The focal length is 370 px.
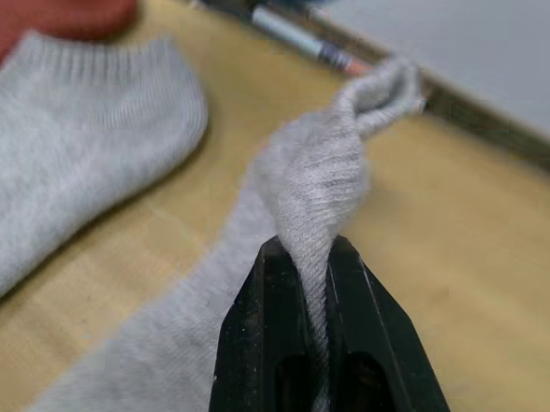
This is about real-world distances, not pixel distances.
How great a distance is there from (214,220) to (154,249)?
0.02 meters

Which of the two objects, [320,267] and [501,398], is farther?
[501,398]

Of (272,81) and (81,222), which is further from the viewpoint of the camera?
(272,81)

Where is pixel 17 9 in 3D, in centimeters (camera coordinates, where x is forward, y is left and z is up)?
(18.2, 13.3, 10.2)

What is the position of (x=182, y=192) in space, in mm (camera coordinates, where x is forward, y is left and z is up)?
(143, 36, 5)

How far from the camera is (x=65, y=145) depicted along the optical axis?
0.14m

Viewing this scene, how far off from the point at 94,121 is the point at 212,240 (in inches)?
2.93

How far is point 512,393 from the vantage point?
0.11 meters

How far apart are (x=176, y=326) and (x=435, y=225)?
0.10 meters

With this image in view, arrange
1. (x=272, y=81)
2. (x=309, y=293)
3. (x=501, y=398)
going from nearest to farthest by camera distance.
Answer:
(x=309, y=293), (x=501, y=398), (x=272, y=81)

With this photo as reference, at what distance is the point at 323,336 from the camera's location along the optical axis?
0.228 ft

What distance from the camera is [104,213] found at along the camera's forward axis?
0.14m

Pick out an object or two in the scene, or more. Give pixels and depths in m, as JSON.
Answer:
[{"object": "grey sock", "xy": [317, 194], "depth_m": 0.079}]

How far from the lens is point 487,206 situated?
14.4 centimetres

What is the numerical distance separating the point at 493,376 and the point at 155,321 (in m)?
0.10

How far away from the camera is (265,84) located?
176 millimetres

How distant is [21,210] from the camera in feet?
0.42

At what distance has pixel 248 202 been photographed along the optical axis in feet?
0.42
